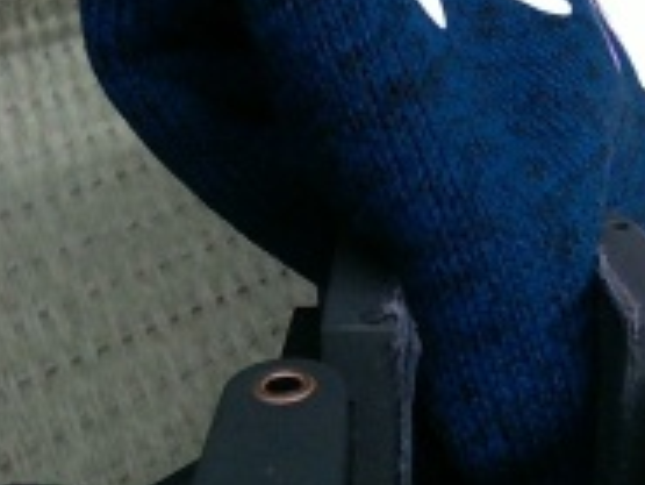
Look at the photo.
[INFO] the spot at 12,33 range from camera: 39.5 cm
[INFO] sensor-to-spot at 556,134 distance: 9.6 cm
[INFO] depth to the spot at 54,54: 39.2 cm
[INFO] d_depth(the spot at 78,308, the spot at 270,392): 26.6 cm
[INFO] the spot at 465,437 range from camera: 8.4 cm
[INFO] Distance (the spot at 78,308, the spot at 12,33): 15.2 cm
[INFO] straight-line distance the spot at 465,437 to the spot at 556,134: 4.1 cm
[INFO] distance from the spot at 54,54 to the spot at 270,392: 36.0 cm
